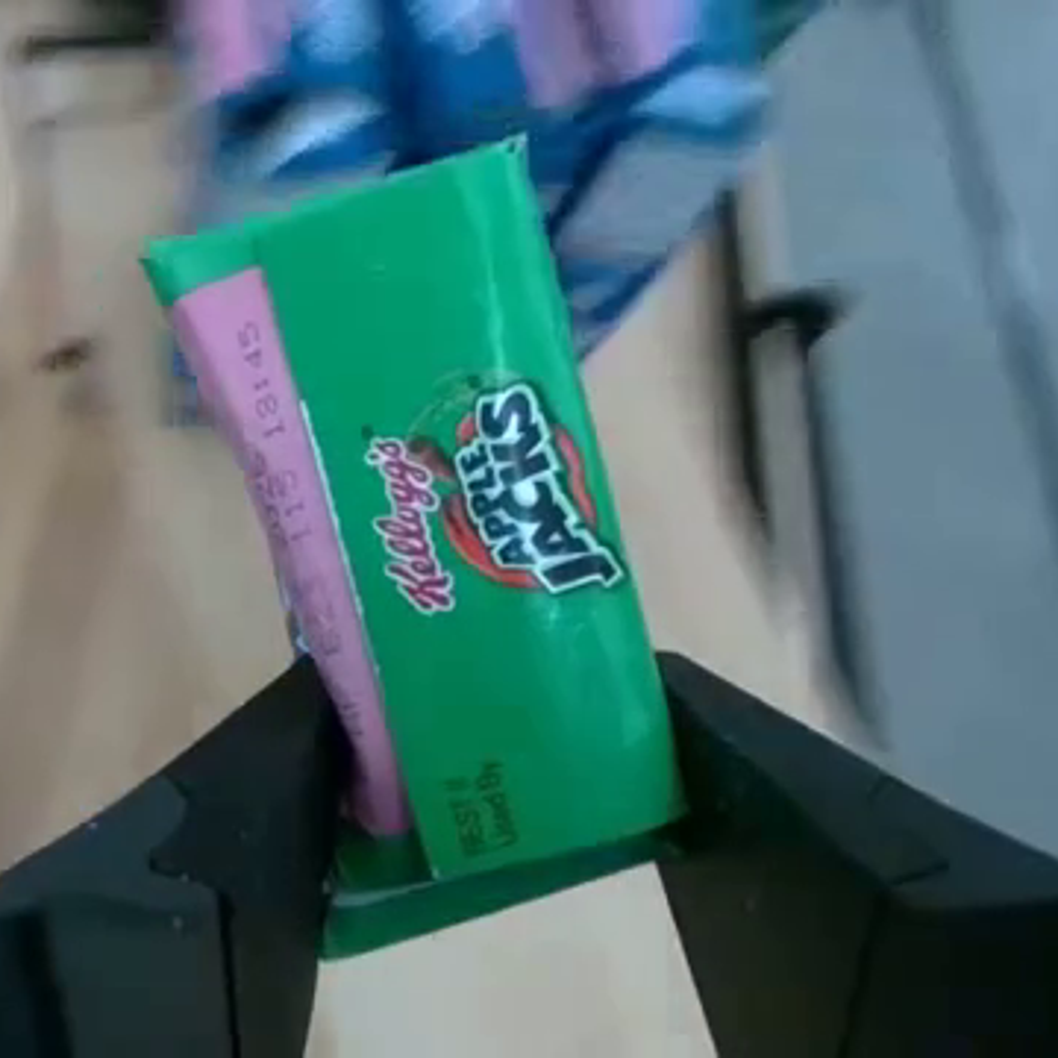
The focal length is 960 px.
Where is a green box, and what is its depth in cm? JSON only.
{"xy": [427, 618], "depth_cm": 8.7}
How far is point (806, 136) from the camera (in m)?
1.990
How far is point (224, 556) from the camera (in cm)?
43.9
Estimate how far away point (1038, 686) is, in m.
1.562
